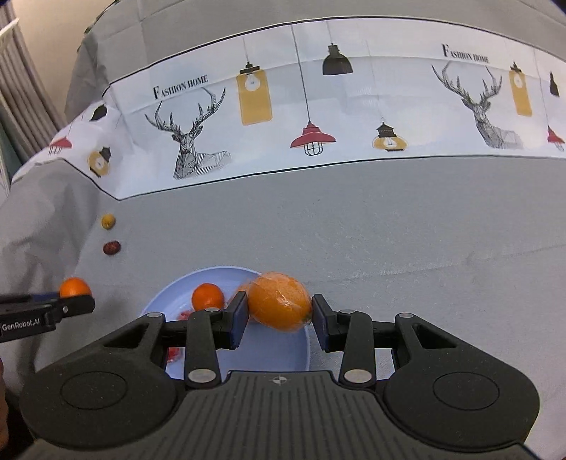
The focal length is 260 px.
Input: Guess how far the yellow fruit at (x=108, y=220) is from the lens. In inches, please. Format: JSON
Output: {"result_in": 16.7}
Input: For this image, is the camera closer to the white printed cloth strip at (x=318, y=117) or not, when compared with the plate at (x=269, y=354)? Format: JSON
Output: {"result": false}
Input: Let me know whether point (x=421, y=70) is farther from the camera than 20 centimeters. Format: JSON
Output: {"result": true}
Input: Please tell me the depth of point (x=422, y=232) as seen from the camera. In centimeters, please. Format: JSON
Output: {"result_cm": 29.7}
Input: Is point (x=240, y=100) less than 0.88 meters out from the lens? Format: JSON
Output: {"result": true}
